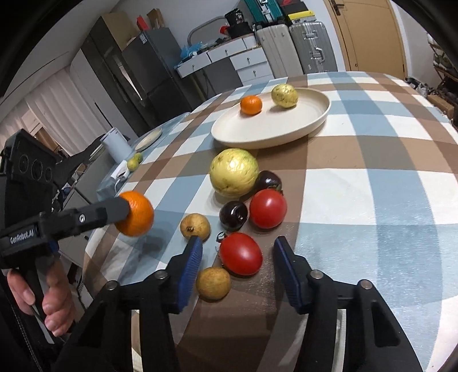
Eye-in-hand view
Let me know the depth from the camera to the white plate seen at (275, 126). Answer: Around 25.3 centimetres
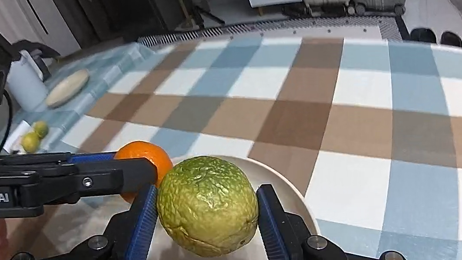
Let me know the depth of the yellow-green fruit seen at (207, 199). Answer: Around 10.2 centimetres
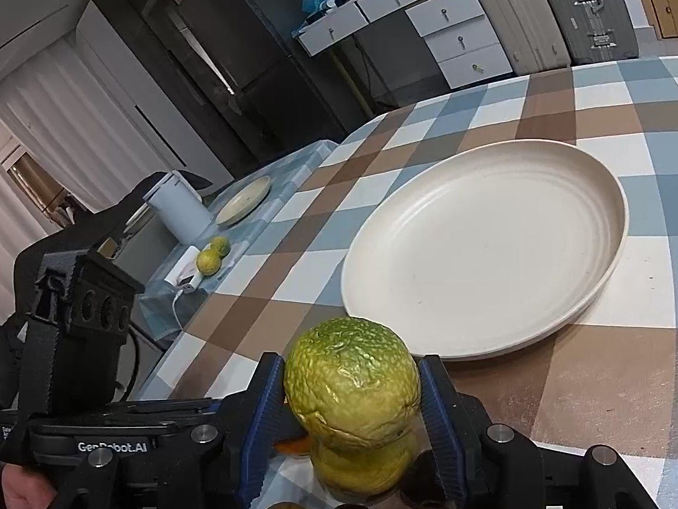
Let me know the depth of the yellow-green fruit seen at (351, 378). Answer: Around 10.2 centimetres
